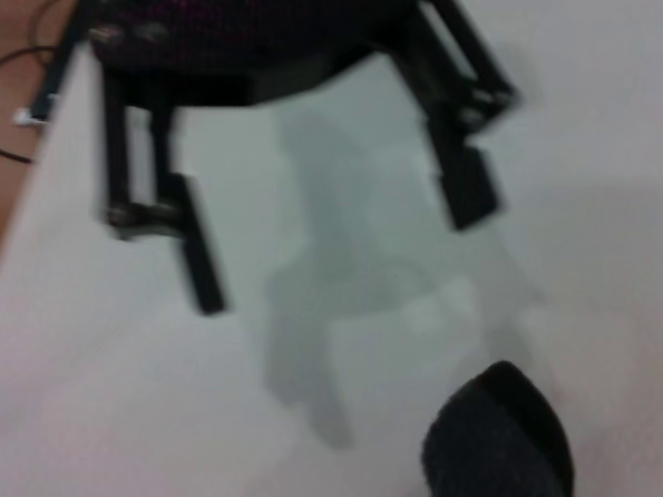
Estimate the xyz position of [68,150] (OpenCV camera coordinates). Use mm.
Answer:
(-129, -48, 337)

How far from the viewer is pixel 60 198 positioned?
321mm

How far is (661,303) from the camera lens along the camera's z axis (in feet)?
0.90

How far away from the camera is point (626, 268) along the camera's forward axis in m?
0.28

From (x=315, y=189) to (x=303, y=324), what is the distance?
7.0 cm

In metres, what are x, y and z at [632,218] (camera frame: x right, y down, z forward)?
(0.133, -0.013, 0.297)

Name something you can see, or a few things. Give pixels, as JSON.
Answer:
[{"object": "rag", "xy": [499, 444]}]

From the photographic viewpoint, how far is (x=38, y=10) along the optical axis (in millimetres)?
1235

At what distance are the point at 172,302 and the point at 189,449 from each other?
64mm

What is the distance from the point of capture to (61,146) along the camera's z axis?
0.34 metres

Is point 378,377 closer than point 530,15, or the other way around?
point 378,377

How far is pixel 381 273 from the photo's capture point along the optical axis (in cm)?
28.9

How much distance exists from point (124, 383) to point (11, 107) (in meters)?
0.98

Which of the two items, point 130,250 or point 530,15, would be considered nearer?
point 130,250

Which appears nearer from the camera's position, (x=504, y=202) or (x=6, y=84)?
(x=504, y=202)

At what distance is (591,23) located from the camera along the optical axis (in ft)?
1.21

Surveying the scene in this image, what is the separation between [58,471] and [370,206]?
0.540 feet

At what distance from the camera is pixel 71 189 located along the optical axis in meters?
0.32
